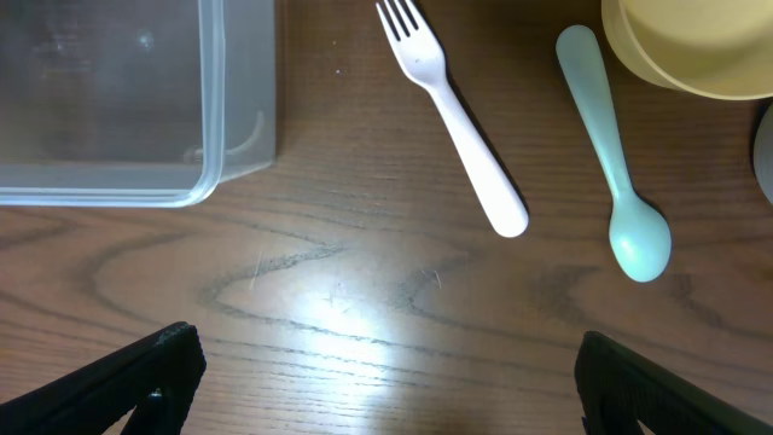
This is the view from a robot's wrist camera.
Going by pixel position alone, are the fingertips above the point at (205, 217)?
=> no
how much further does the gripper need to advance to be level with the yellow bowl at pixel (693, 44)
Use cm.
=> 17
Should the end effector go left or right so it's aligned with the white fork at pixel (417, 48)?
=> right
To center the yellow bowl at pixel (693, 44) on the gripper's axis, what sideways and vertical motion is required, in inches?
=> right by 7 / up by 3
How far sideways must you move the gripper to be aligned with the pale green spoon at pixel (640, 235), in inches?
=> right by 6
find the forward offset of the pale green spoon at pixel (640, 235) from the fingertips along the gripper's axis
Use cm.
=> 14
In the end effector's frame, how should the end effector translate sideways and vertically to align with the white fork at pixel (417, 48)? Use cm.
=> right by 2 / up by 6
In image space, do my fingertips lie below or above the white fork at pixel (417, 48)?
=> below
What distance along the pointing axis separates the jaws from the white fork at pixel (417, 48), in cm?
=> 18
